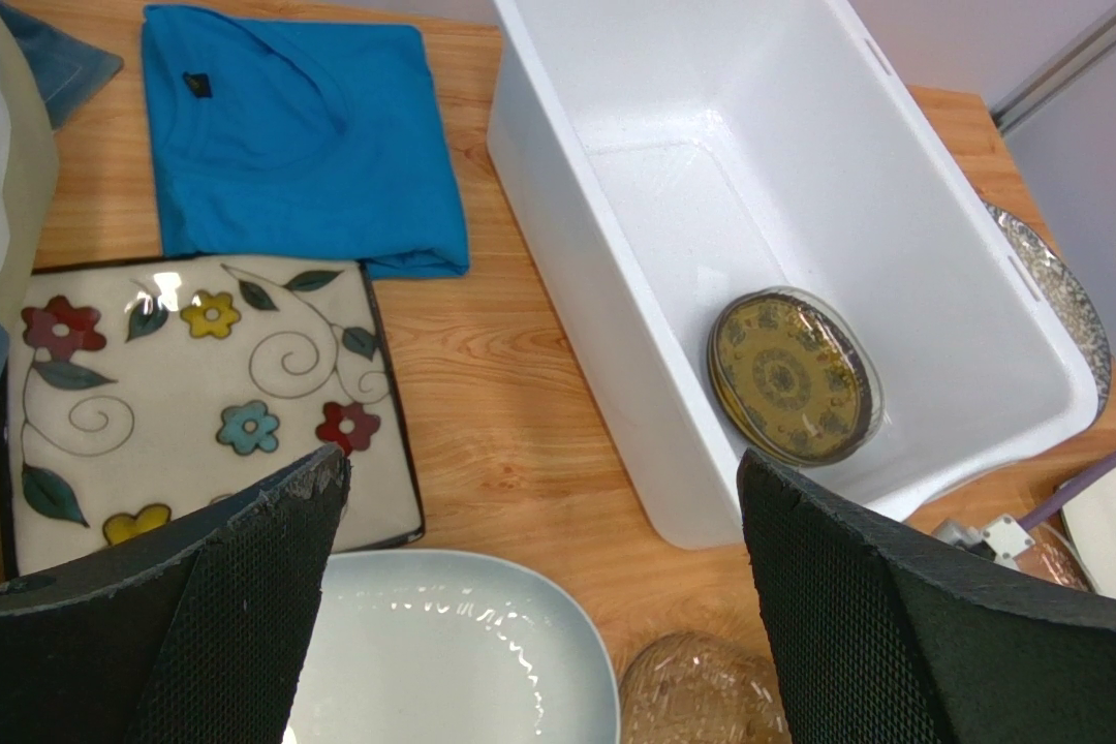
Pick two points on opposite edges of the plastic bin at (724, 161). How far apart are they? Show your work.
Real size ~ 31.5 cm
Edges: (562, 321), (945, 148)
Size in the image = sqrt((945 - 562)**2 + (321 - 148)**2) = 420 px
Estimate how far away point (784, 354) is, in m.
0.54
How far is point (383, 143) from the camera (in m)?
0.52
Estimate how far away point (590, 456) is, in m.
0.48
